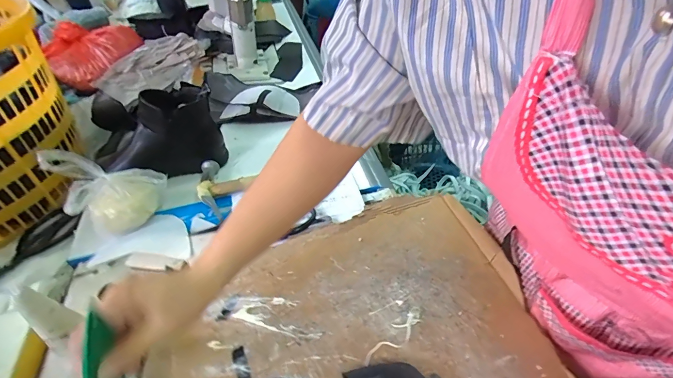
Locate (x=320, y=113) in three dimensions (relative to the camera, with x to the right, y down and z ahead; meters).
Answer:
(-0.015, -0.072, 0.329)

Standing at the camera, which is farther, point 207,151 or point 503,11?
point 207,151

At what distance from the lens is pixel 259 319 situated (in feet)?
1.36

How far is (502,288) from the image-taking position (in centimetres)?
42.8

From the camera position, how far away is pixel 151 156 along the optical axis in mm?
582

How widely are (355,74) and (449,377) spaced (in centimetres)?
31.6

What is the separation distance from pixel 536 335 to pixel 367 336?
0.620ft

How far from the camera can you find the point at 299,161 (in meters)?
0.34

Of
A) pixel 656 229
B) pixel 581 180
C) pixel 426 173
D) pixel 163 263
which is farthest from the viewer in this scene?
pixel 426 173

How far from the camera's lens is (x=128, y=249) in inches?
20.09

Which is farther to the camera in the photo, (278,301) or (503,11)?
(278,301)

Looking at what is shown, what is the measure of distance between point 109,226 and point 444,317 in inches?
19.40

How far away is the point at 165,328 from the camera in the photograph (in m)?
0.28

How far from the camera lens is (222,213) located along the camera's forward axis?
0.56m

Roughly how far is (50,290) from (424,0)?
0.62m

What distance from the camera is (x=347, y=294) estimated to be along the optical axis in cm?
43.0

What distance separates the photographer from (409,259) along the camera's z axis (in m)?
0.46

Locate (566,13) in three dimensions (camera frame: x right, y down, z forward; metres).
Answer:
(0.114, -0.087, 0.171)

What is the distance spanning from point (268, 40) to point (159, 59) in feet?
1.01

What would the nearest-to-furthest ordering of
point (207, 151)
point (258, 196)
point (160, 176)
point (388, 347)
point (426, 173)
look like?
point (258, 196), point (388, 347), point (160, 176), point (207, 151), point (426, 173)

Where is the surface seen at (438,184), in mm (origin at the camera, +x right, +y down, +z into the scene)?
(273, -12, 923)

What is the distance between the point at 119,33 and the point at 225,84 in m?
0.52
